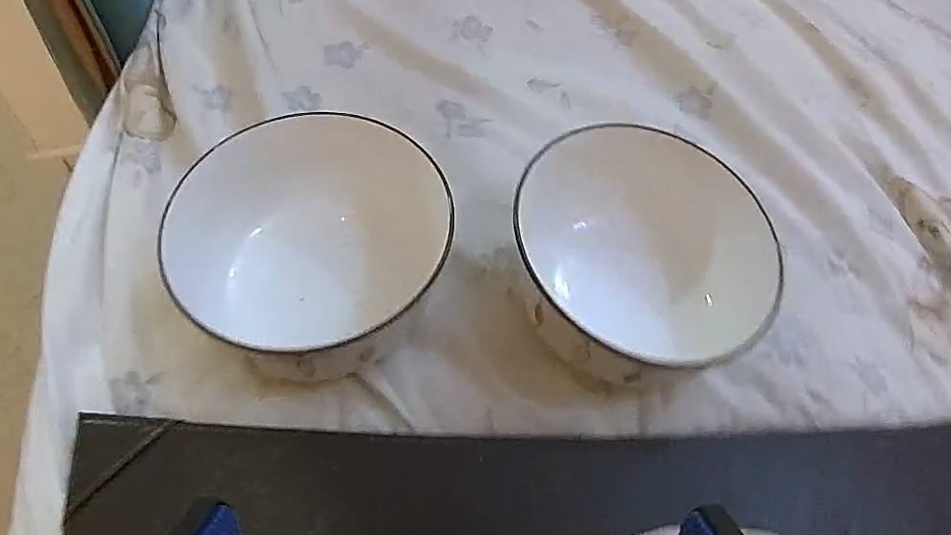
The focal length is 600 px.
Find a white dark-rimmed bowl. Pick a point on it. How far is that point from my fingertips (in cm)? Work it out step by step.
Where the fingertips would meet: pixel (457, 502), depth ≈ 13.1 cm
White dark-rimmed bowl: pixel (306, 239), depth ≈ 26.3 cm
Ahead = object depth − fingertip depth = 26.3 − 13.1 = 13.2 cm
Right of the fingertips ≈ -6.9 cm
Down from the fingertips ≈ -8.4 cm
Straight-line distance = √(ahead² + right² + down²) = √(13.2² + (-6.9)² + (-8.4)²) = 17.1 cm
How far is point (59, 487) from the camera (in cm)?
21.5
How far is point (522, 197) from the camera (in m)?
0.22
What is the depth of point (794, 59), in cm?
33.9
